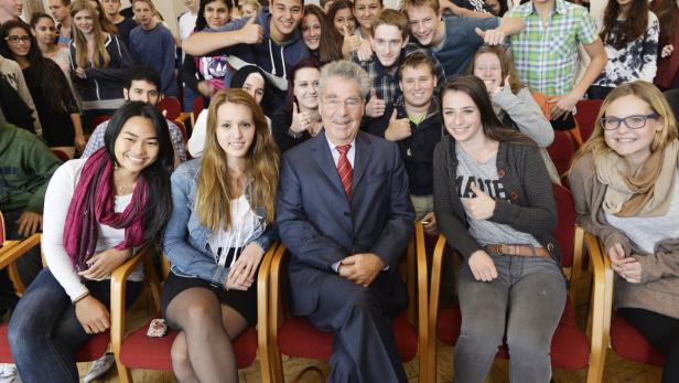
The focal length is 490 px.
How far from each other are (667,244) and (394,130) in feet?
3.99

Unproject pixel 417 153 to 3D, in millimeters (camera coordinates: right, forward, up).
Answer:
(387, 2445, 186)

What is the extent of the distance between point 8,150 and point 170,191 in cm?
107

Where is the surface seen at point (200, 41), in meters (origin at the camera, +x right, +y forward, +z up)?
(-0.83, 2.92, 0.89)

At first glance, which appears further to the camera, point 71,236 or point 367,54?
point 367,54

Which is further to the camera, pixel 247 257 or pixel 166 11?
pixel 166 11

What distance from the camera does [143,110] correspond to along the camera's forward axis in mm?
2053

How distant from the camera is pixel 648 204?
1.90 metres

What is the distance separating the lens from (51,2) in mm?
4805

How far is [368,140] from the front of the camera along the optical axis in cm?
211

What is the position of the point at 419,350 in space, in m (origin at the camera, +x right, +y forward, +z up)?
(0.30, 1.86, -0.60)

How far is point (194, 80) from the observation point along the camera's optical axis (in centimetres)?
377

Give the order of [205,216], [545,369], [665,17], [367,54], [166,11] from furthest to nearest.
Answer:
[166,11] > [665,17] > [367,54] > [205,216] > [545,369]

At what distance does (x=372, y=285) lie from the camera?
6.37ft

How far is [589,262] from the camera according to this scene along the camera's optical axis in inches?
93.4

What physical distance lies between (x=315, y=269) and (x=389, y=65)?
1240 millimetres

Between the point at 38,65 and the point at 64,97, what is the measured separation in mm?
274

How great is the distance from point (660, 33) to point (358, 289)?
3.36 m

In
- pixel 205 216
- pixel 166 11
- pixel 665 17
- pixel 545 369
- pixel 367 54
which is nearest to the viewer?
pixel 545 369

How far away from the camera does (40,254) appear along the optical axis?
2.36 meters

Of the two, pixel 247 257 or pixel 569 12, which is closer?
pixel 247 257

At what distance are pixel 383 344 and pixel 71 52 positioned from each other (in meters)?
3.78

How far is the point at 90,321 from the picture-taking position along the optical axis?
183cm
